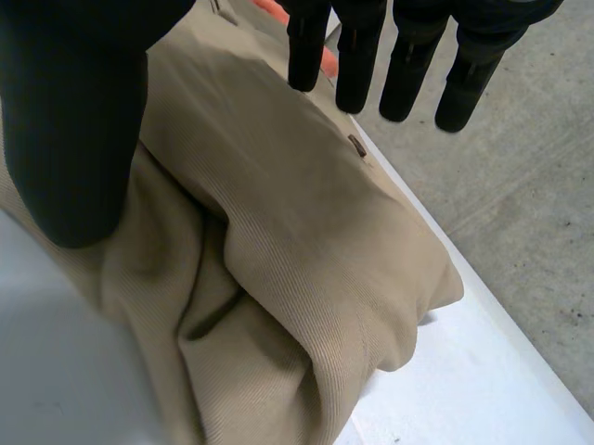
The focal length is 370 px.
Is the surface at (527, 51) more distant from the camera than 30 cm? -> Yes.
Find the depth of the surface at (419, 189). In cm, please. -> Approximately 70.7 cm.
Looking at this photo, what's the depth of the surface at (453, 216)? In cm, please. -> Approximately 66.0 cm.
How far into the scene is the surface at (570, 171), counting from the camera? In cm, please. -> Approximately 56.1 cm.
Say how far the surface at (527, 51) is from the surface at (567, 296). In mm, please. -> Approximately 416 mm.
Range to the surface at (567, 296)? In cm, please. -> Approximately 53.8 cm.
